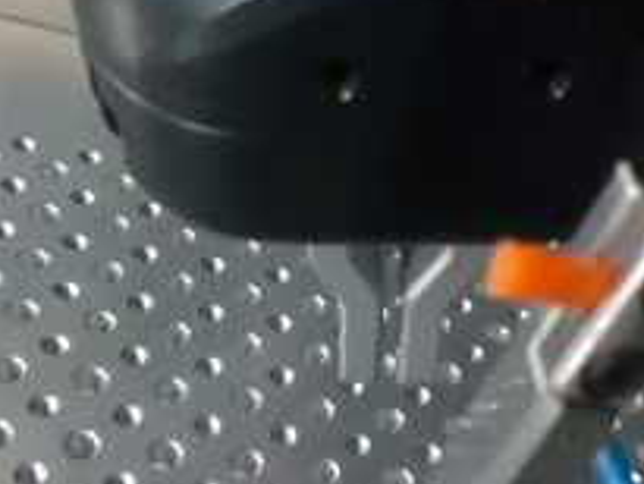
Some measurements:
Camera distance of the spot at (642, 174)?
approximately 0.053m
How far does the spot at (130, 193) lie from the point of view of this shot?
approximately 0.295m
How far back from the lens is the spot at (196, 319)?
approximately 0.264m
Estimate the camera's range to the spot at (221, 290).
approximately 0.275m
